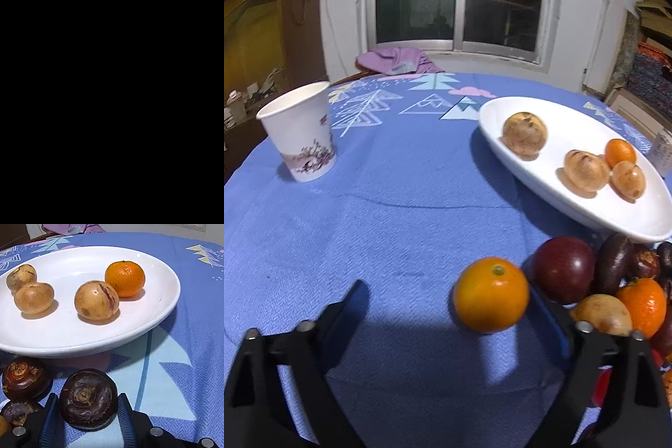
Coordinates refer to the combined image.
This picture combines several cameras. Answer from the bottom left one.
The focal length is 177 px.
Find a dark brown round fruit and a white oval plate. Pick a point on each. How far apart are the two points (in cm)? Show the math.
Dark brown round fruit: at (88, 398), depth ≈ 11.2 cm
White oval plate: at (144, 327), depth ≈ 12.2 cm
Difference across the image ≈ 6.2 cm
Depth difference = 12.2 - 11.2 = 1.0 cm
Straight-line distance = √(difference across the image² + depth difference²) = √(6.2² + 1.0²) = 6.3 cm
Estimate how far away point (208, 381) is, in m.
0.12
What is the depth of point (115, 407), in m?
0.11
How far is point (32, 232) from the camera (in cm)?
117.5
